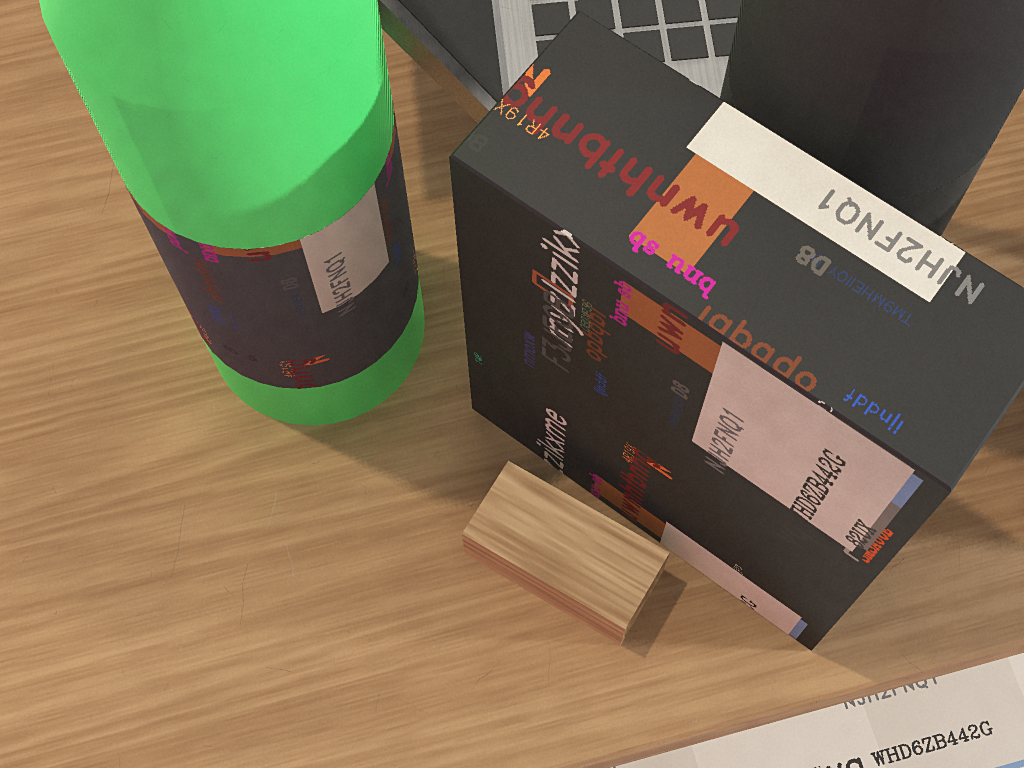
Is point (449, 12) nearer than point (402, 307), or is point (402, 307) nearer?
point (402, 307)

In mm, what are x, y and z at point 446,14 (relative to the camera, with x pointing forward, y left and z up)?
(589, 26, 146)

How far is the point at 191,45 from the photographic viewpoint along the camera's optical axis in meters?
0.367

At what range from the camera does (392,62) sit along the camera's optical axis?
65.8 centimetres

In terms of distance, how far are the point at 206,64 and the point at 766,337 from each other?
15.9 centimetres

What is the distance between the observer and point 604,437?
0.518 metres

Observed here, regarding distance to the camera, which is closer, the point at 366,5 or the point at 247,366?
the point at 366,5

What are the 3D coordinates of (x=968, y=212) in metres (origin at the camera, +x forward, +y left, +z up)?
(0.628, -0.192, 0.072)

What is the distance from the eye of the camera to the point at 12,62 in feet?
2.163

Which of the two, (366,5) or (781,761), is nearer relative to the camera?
(366,5)

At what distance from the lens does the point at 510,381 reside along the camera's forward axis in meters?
0.537

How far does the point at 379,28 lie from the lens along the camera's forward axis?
1.378ft

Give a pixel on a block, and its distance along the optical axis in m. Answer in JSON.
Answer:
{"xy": [564, 552], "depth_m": 0.546}

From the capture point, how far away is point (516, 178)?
1.344ft

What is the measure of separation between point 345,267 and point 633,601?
0.162 meters

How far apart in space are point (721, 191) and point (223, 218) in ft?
0.470

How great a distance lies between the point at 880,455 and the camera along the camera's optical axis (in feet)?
1.266

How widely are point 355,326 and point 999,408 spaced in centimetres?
23.0
